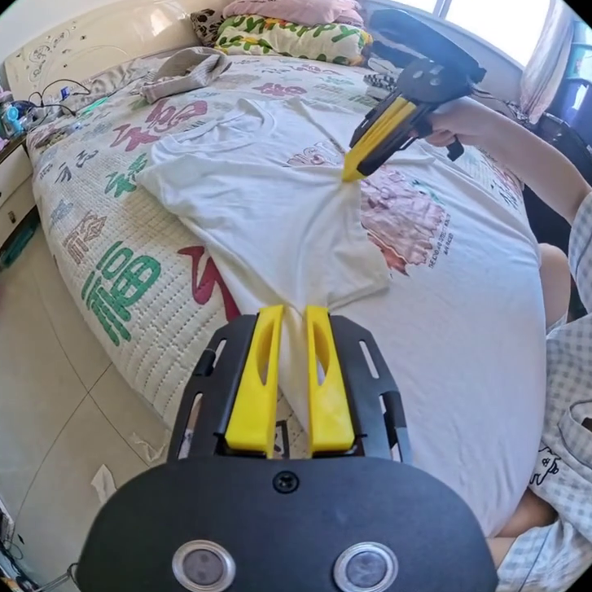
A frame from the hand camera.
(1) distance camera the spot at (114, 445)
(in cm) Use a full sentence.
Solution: The distance between the camera and the spot at (114, 445) comes out to 44.8cm.
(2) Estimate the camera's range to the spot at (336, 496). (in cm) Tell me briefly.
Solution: The spot at (336, 496) lies at roughly 4.0cm from the camera.
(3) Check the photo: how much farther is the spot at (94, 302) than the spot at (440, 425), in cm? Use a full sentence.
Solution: The difference in camera distance, the spot at (94, 302) minus the spot at (440, 425), is 3.4cm.
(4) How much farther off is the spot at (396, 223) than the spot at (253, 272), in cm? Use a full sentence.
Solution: Measured from the camera, the spot at (396, 223) sits behind the spot at (253, 272) by 5.8cm.
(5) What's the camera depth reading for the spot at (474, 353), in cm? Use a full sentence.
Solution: In this image, the depth of the spot at (474, 353) is roughly 18.9cm.
